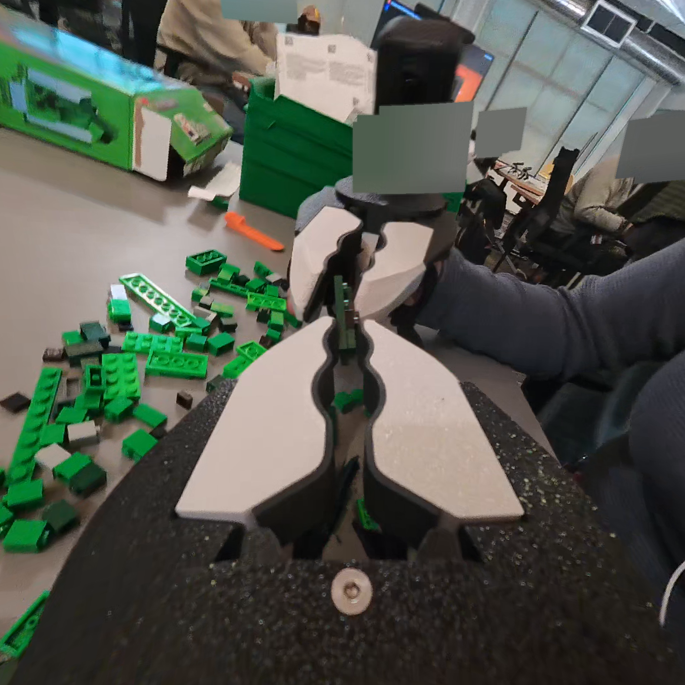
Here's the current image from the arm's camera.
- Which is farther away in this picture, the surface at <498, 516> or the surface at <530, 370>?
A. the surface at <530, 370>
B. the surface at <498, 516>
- A.
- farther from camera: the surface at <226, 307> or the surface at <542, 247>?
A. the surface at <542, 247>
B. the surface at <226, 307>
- A.
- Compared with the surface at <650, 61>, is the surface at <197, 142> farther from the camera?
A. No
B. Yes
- A.
